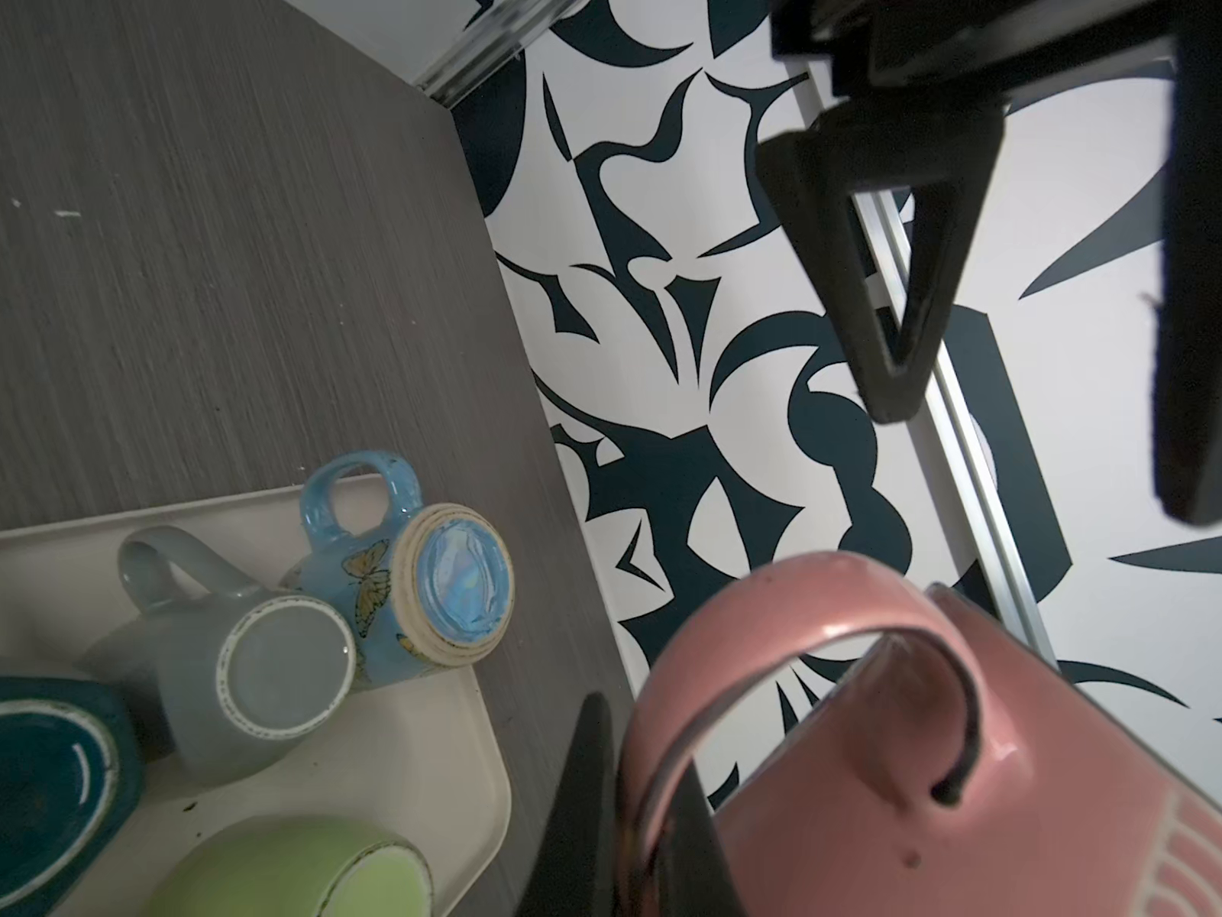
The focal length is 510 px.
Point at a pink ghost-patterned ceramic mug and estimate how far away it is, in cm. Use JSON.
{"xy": [1054, 804], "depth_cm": 7.1}
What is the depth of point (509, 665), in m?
0.444
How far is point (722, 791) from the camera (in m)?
0.617
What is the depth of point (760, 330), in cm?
54.8
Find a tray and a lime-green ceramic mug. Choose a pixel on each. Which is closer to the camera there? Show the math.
Tray: pixel (402, 766), depth ≈ 33.6 cm
Lime-green ceramic mug: pixel (300, 864), depth ≈ 20.4 cm
Comparison: 20.4 < 33.6
Closer: lime-green ceramic mug
